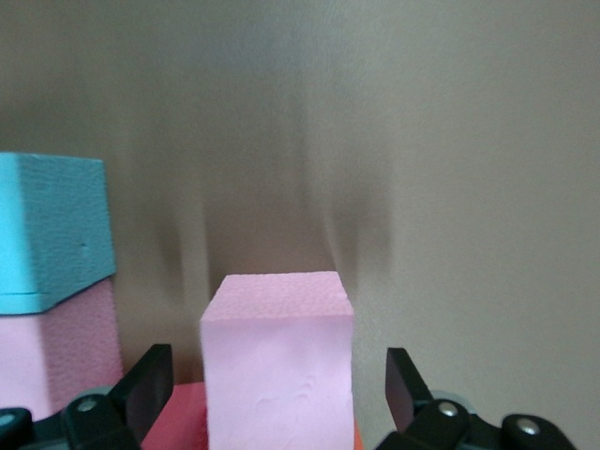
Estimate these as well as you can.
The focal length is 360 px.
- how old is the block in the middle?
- Can't tell its age from a photo.
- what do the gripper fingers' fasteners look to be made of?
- They look like shiny metal.
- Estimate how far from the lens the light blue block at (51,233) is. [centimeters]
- approximately 14 cm
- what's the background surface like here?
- plain beige-grey surface
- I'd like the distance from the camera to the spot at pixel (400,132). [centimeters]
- approximately 19 cm
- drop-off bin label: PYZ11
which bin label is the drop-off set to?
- The drop-off bin label is PYZ11.
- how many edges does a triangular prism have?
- 9 edges
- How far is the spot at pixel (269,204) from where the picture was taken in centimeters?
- approximately 19 cm
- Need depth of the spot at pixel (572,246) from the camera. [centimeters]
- approximately 20 cm
